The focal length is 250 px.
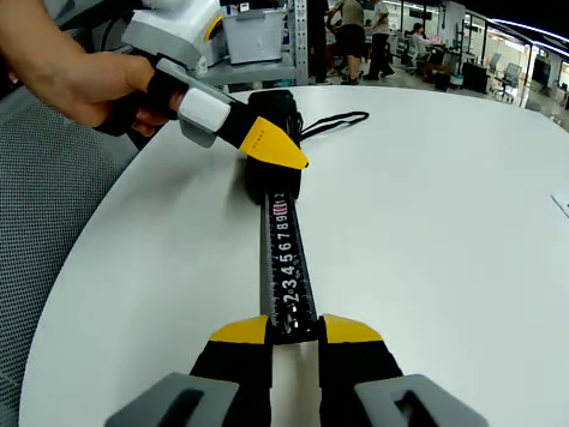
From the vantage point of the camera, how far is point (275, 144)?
0.179m

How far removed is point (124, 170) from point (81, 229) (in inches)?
4.01

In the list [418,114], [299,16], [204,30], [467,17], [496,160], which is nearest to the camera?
[204,30]

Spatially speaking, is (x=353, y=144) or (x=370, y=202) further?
(x=353, y=144)

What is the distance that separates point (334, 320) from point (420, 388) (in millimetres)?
49

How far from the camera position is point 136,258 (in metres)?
0.182

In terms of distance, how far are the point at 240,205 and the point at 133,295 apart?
12.0 centimetres

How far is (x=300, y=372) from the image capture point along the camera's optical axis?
0.384 feet

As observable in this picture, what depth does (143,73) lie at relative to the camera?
5.95 inches

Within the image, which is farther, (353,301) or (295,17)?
(295,17)

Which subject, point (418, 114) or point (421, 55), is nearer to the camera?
point (418, 114)

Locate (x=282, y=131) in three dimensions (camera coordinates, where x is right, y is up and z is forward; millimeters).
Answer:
(-2, 59, 177)

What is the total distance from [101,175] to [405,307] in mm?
373

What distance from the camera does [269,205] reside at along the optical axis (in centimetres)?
18.8

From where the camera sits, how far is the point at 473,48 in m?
3.463

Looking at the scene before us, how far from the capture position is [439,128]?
13.17 inches

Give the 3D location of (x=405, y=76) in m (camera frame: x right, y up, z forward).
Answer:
(2.161, 2.463, 3.713)

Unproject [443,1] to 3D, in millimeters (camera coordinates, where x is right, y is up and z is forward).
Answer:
(3563, 4774, 3344)

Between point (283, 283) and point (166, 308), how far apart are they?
85mm

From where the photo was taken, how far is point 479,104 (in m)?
0.463

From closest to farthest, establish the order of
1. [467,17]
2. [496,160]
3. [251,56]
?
[496,160], [251,56], [467,17]

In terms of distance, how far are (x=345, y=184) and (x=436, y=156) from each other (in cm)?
14.1

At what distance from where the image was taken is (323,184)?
24.0cm
